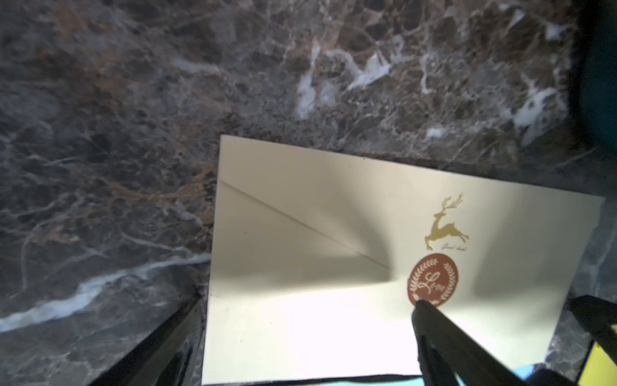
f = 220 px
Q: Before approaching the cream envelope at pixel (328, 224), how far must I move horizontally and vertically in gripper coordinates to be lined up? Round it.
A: right 0.01 m; up 0.03 m
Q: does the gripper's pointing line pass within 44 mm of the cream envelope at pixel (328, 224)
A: yes
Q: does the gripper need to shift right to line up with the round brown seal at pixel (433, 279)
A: yes
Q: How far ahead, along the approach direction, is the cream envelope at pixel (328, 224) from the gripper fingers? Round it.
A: 0.02 m
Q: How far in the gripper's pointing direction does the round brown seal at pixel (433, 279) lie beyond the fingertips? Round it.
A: 0.02 m
